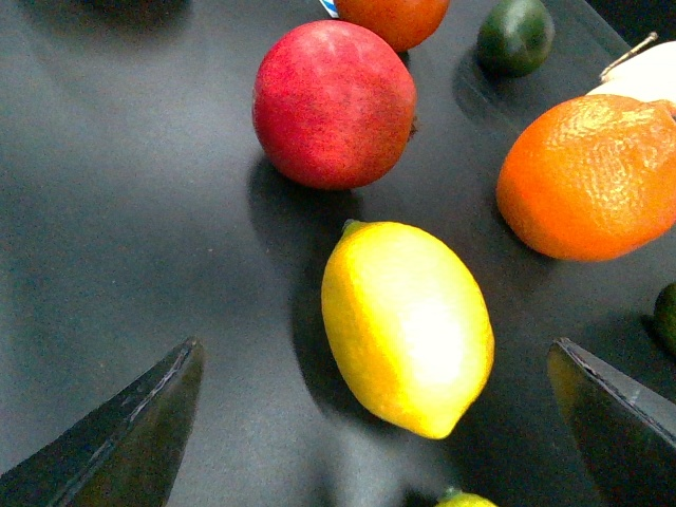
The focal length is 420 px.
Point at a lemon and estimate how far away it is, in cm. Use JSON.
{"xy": [406, 327], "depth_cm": 14.0}
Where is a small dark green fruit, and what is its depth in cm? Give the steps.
Pixel: (514, 33)
Edges: (476, 39), (554, 39)
Span in pixels = 554 - 476 = 78 px
Real span ≈ 5.8 cm
Distance from the camera = focal length * real span / span in pixels = 420 * 5.8 / 78 = 31.2 cm
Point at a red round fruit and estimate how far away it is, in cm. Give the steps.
Pixel: (332, 100)
Edges: (313, 187), (353, 24)
Span in pixels = sqrt((353 - 313)^2 + (187 - 24)^2) = 168 px
Real span ≈ 7.0 cm
Distance from the camera = focal length * real span / span in pixels = 420 * 7.0 / 168 = 17.5 cm
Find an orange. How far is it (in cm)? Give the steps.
Pixel: (593, 174)
Edges: (586, 95), (586, 260)
Span in pixels = 260 - 95 = 165 px
Real span ≈ 8.8 cm
Distance from the camera = focal length * real span / span in pixels = 420 * 8.8 / 165 = 22.4 cm
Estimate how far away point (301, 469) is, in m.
0.156
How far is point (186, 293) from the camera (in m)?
0.173
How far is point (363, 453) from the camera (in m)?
0.165
